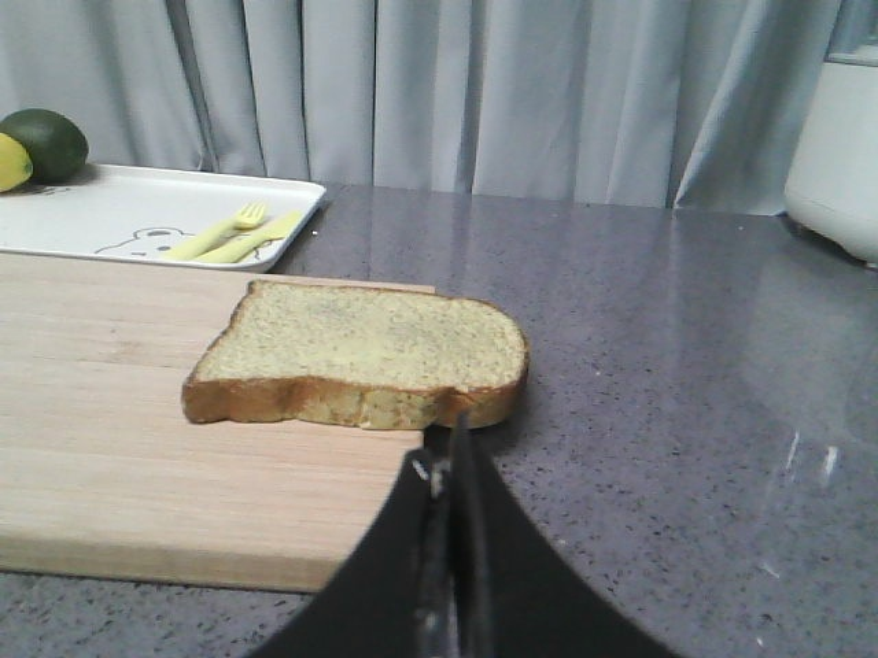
> What lateral correction lines the TCP up with the wooden cutting board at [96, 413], in inches? Round it.
Roughly 5 inches left for the wooden cutting board.
> Tell me if the bread is further right than the fingers.
No.
> How far ahead of your fingertips is the wooden cutting board, counting only the way the gripper faces, in inches? Round it.
The wooden cutting board: 6 inches.
